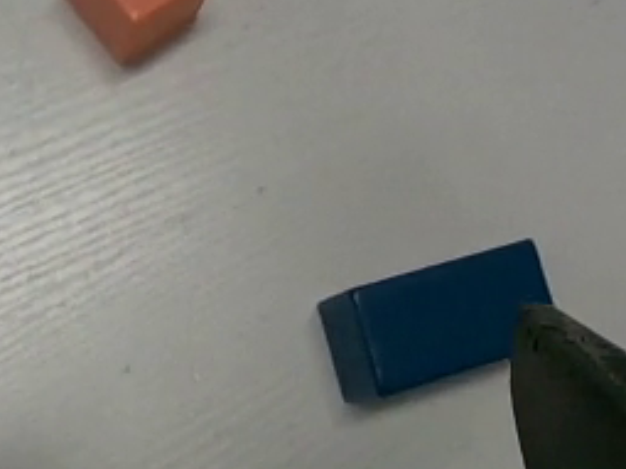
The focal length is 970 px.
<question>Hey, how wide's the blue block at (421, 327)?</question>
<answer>2.9 centimetres.</answer>
